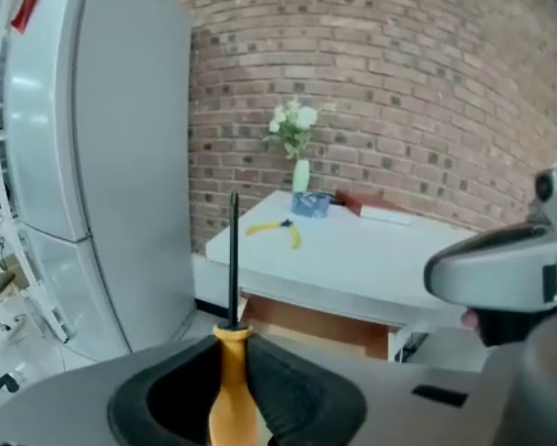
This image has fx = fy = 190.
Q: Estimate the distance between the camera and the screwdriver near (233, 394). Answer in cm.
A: It's about 8.4 cm away.
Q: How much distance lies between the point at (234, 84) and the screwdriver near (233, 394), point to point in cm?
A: That's roughly 92.3 cm.
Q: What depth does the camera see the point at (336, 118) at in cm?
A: Approximately 70.2 cm.
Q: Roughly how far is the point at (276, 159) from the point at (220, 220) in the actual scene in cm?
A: Approximately 37.7 cm.
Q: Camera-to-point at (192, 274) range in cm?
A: Close to 92.8 cm.
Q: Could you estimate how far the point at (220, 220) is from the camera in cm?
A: 88.2 cm from the camera.
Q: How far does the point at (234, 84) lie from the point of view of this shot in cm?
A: Estimated at 70.4 cm.
